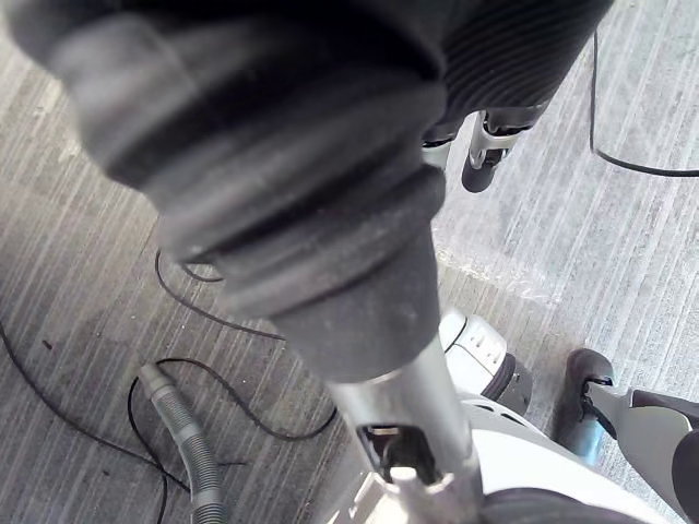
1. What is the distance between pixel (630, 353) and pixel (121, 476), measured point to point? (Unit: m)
I get 0.857 metres.
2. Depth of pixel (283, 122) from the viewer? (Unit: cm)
Approximately 4.5 centimetres.
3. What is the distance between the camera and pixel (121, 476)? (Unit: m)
I'd estimate 0.542 metres.
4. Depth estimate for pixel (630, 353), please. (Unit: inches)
Depth: 20.8 inches.
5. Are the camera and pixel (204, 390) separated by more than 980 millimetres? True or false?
False.
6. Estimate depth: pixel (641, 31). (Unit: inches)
About 22.6 inches from the camera.
